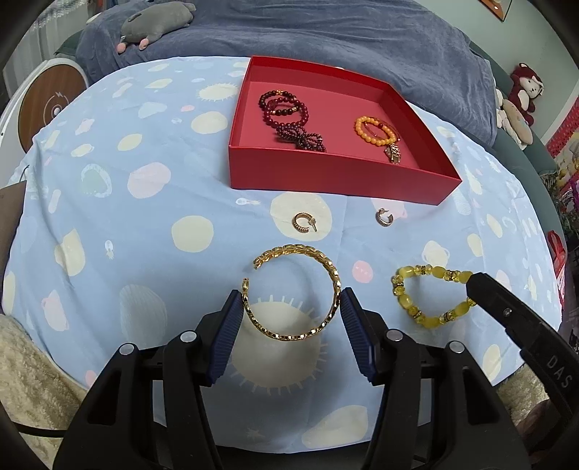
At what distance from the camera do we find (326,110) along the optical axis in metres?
0.281

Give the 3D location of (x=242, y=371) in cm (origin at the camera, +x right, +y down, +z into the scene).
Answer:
(-3.0, 8.8, 12.1)

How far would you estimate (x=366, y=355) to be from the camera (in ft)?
0.235

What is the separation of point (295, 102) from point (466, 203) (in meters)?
0.281

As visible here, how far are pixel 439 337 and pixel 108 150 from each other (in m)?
0.404

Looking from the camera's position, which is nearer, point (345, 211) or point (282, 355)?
point (282, 355)

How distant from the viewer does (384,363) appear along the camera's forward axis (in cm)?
6.5

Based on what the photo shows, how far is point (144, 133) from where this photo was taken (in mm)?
208

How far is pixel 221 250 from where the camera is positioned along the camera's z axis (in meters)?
0.159

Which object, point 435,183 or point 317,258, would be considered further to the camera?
point 435,183

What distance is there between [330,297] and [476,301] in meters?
0.106

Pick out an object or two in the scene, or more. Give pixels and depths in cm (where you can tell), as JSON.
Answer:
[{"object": "gold chain bangle", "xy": [293, 293]}, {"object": "orange bead bracelet", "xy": [376, 131]}, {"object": "red tray", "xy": [340, 173], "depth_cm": 17.8}, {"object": "beige rug", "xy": [28, 379]}, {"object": "blue patterned cloth", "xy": [126, 224], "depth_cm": 15.2}]

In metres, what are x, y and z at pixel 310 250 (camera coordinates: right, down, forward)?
(0.013, 0.010, 0.139)

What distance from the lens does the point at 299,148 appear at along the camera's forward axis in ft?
0.722

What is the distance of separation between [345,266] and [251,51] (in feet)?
2.852

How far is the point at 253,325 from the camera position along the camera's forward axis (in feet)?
0.452

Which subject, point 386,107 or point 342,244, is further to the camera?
point 386,107

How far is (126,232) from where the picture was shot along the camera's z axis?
14.9 cm
